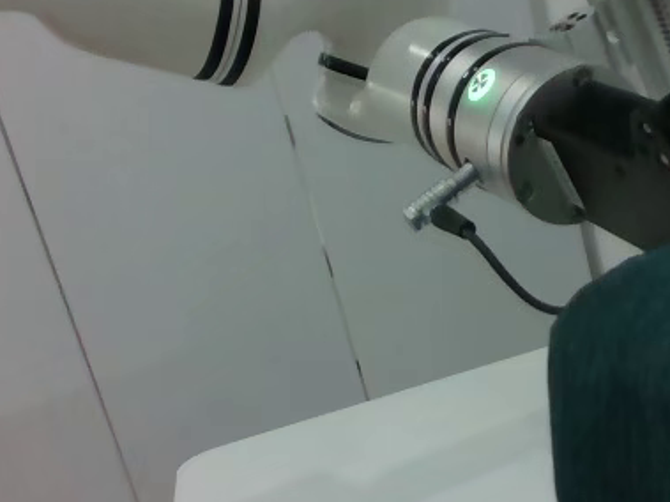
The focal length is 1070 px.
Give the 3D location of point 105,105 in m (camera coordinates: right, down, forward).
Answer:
(-0.323, -0.204, 1.565)

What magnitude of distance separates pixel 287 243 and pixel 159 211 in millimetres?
190

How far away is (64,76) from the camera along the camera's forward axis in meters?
1.554

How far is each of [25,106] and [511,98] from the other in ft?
4.015

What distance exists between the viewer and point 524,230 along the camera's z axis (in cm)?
161.6

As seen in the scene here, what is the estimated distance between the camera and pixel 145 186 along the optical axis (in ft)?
5.226

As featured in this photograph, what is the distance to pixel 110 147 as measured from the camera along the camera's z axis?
5.177ft

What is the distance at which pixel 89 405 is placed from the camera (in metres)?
1.661

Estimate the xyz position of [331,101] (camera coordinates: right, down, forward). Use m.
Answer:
(-0.002, -0.082, 0.597)

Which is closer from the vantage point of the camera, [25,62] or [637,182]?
[637,182]

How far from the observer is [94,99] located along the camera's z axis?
1.562 m

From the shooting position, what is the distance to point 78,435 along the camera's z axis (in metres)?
1.671

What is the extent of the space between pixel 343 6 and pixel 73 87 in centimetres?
106.5

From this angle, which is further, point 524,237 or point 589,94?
point 524,237

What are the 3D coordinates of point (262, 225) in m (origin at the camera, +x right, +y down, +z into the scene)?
(-0.108, -0.038, 1.613)

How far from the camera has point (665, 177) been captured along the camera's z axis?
35.5cm

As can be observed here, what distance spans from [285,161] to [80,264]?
33.8 centimetres

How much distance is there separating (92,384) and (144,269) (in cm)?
19.7

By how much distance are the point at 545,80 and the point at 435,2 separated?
0.477ft

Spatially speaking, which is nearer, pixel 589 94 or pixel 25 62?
pixel 589 94

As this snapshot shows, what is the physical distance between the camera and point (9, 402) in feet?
5.430
